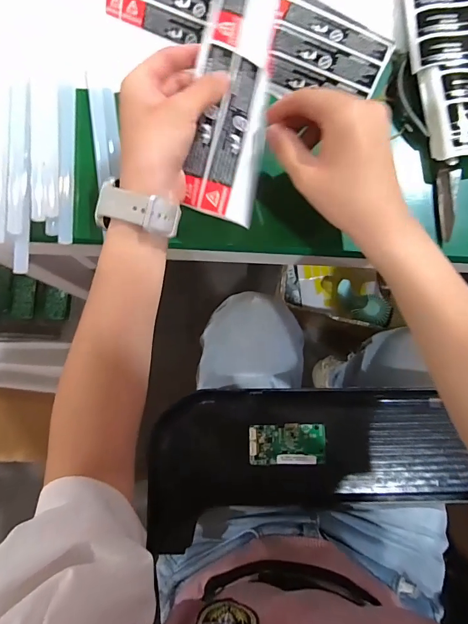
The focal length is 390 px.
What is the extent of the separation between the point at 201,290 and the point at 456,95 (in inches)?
38.78

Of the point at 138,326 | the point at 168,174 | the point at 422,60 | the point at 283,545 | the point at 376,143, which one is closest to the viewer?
the point at 376,143

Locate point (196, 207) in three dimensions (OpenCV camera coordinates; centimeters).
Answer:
(-3.0, -8.5, 31.3)

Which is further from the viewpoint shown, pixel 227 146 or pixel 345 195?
pixel 227 146

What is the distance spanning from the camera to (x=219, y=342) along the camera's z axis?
519 millimetres

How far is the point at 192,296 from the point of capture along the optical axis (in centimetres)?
127.8

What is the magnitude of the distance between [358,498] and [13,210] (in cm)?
50.5

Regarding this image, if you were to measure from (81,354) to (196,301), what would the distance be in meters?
0.98

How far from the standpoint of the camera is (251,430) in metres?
0.48

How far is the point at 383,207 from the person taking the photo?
0.26 meters

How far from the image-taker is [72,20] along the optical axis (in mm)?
363

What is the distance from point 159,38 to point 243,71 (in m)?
0.12

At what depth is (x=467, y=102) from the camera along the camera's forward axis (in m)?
0.34

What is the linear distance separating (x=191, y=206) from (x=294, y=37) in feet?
0.59

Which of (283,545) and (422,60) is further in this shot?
(283,545)

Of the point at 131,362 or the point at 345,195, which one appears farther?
the point at 131,362

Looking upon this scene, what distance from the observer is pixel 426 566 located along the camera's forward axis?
0.47 meters

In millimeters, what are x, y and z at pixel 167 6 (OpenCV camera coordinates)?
(-60, -276, 348)

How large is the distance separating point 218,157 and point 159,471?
36.2cm

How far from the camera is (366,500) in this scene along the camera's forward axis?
493 millimetres

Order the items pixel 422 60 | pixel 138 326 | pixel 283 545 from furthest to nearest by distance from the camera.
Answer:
1. pixel 283 545
2. pixel 422 60
3. pixel 138 326

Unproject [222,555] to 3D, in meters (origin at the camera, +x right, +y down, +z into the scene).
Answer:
(-0.013, 0.282, 0.446)

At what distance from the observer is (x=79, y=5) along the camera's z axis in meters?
0.36
